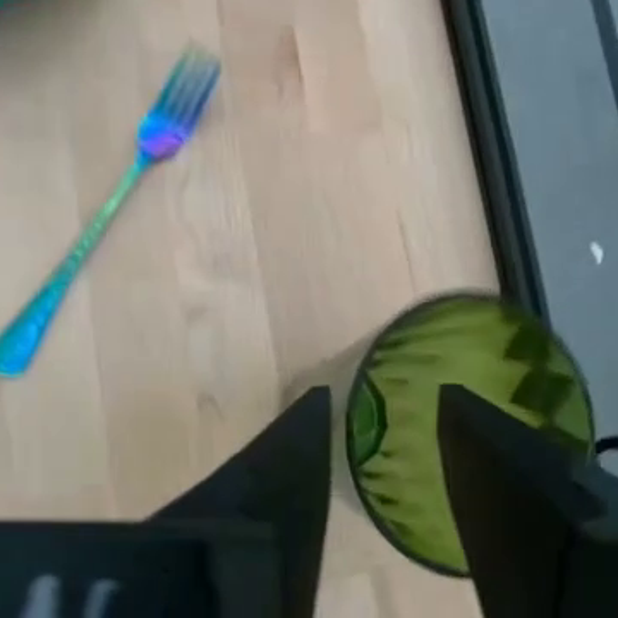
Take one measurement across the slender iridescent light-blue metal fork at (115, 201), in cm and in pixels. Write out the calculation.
True size ≈ 21.5 cm
Edge pixels: (0, 375), (212, 56)
Apparent size = √((212 − 0)² + (375 − 56)²) = 383 px
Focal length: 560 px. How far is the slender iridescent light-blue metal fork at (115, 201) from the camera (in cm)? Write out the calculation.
Distance = focal length × true size / apparent size = 560 × 21.5 / 383 = 31.4 cm
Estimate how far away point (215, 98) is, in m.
0.330
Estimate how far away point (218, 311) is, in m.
0.312
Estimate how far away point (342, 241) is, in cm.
34.0
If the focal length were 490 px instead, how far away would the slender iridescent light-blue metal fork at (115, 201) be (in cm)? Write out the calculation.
Distance = focal length × true size / apparent size = 490 × 21.5 / 383 = 27.5 cm
